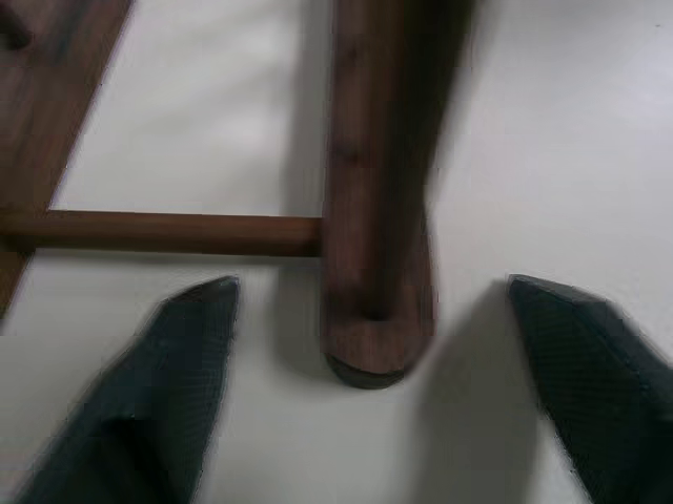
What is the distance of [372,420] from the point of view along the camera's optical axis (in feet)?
0.315

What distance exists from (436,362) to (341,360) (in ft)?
0.104

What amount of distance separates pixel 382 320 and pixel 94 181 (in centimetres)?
9.6

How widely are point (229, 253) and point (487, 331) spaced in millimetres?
70

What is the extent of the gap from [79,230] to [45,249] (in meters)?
0.015

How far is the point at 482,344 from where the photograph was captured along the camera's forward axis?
10.4 centimetres

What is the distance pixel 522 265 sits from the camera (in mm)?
114

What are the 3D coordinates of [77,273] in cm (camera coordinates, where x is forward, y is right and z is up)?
(10.9, -6.9, -0.5)

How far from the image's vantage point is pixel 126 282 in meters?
0.107

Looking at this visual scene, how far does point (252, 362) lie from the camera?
0.101m

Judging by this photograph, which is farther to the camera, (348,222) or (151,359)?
(348,222)

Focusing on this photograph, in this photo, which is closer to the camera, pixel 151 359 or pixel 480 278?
pixel 151 359

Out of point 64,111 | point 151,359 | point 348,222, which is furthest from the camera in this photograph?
point 64,111

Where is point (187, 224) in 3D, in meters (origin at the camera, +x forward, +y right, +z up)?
(0.107, -0.038, 0.008)

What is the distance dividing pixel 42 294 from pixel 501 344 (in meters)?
0.117

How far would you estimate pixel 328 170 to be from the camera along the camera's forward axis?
9.9 centimetres

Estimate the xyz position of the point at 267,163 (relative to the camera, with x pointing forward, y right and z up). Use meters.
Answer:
(0.128, -0.022, 0.028)

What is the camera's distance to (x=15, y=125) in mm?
125

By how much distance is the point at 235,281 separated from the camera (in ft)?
0.326

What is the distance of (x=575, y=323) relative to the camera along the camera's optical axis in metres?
0.074

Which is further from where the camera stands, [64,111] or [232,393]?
[64,111]

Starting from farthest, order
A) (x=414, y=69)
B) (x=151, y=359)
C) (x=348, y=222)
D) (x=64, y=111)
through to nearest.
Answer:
(x=64, y=111), (x=348, y=222), (x=151, y=359), (x=414, y=69)

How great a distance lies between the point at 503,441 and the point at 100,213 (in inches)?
4.48
